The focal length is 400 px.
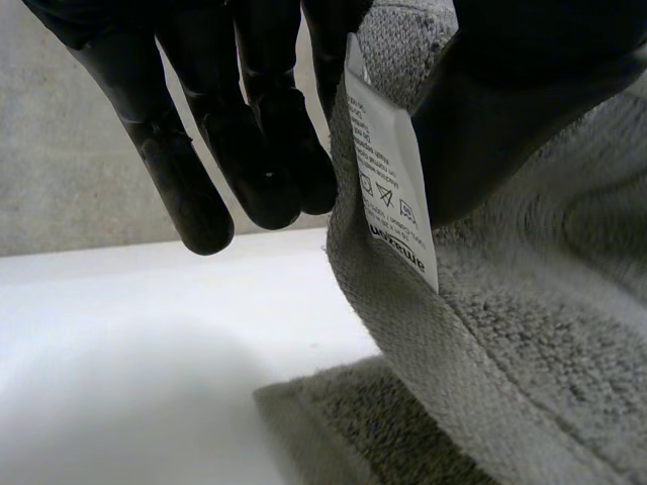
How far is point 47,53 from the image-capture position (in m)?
0.446

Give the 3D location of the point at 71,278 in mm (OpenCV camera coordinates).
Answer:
(-247, 32, 385)

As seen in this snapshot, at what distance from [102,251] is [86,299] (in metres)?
0.177

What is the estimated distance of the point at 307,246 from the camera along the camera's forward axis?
51.8 centimetres

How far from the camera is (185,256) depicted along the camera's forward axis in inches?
18.51

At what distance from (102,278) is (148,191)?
6.61 inches

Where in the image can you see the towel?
[505,332]

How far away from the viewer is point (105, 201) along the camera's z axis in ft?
1.636

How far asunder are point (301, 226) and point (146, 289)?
0.974 feet

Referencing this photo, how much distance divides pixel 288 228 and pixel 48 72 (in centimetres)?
35.2

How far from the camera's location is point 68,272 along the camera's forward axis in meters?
0.406

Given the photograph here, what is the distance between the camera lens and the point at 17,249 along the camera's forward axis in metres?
0.468

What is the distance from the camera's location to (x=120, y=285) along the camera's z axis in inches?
14.47

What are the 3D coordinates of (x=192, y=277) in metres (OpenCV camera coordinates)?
(-0.131, 0.031, 0.394)

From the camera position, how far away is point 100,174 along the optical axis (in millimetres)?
491
